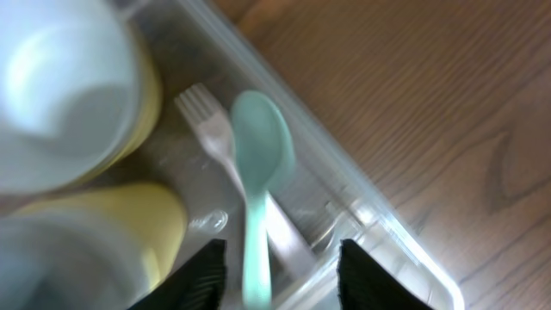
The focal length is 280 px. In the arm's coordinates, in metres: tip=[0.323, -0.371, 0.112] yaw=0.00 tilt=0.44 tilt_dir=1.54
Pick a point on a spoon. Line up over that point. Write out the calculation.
Spoon: pixel (264, 154)
Going straight down, the gripper lands at: (273, 198)
Error right in the image ≈ -0.007 m
Error up in the image ≈ 0.032 m
Image right, in the arm's axes = (cos(yaw), sin(yaw)) = (cos(0.00), sin(0.00)) = (1.000, 0.000)
Image up, in the arm's axes = (-sin(yaw), cos(yaw)) = (0.000, 1.000)
Move = error right · image right + error up · image up = -0.007 · (1.000, 0.000) + 0.032 · (0.000, 1.000) = (-0.007, 0.032) m
Goal = tip + move = (0.323, -0.371) + (-0.007, 0.032) = (0.316, -0.339) m
Length of the move = √((-0.007)² + 0.032²) = 0.033 m
Lined up before the move (within 0.02 m)? 0.033 ≥ 0.02, so no
